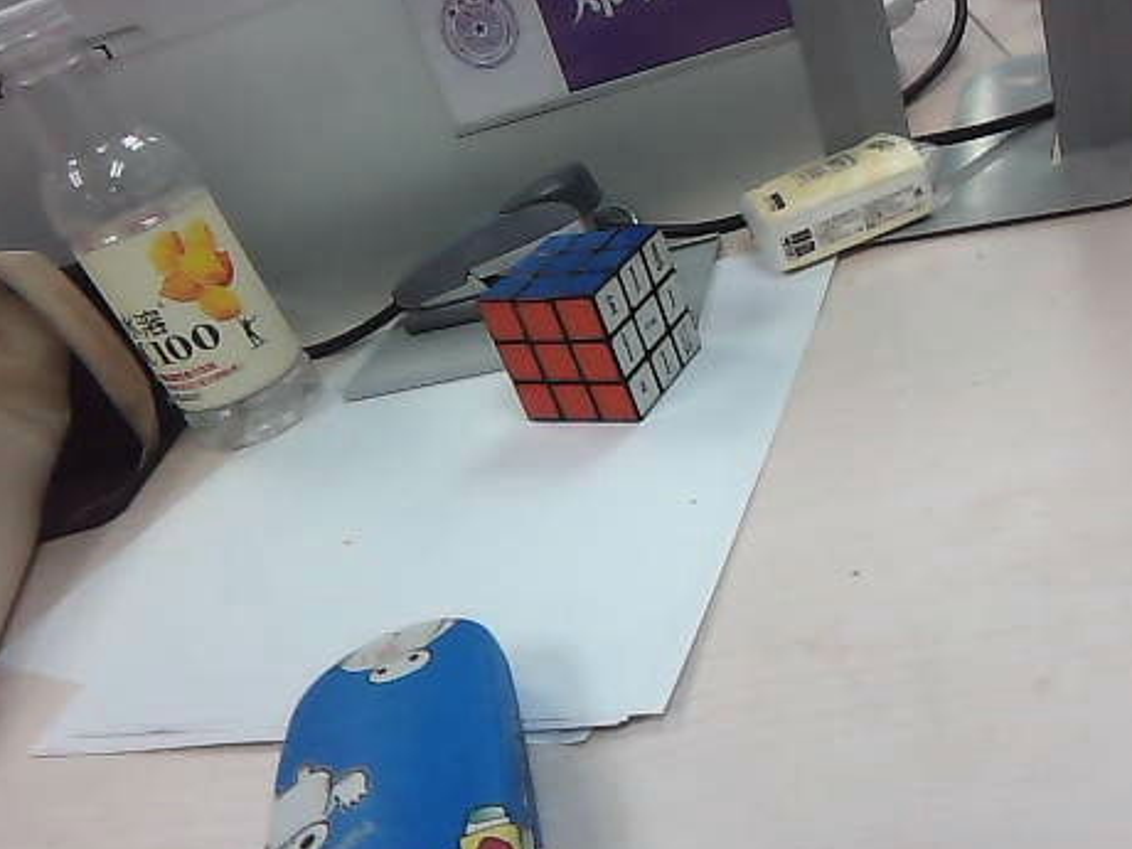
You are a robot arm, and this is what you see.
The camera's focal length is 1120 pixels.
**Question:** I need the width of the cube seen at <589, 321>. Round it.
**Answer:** 0.08 m, roughly.

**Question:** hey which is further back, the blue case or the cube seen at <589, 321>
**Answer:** The cube is the more distant one.

